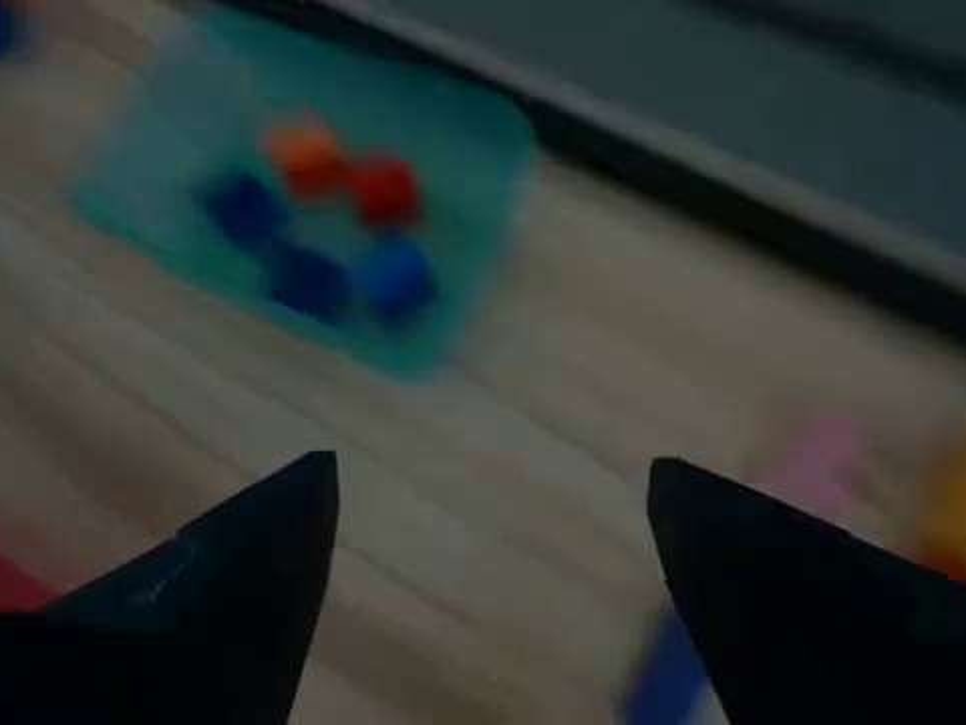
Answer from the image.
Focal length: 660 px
To blur out the orange block located at <300, 143> for privacy, which half of the image can stay sharp, right or left?
(1) right
(2) left
Answer:
1
To remove the orange block located at <300, 143> from the shot by discarding one half, left or right, which half goes?
(1) right
(2) left
Answer:
2
Sorting by position in the frame with the highest in the image listed first, which of the orange block located at <300, 143> or the blue block located at <395, 274> comes first?
(1) the blue block
(2) the orange block
Answer:
2
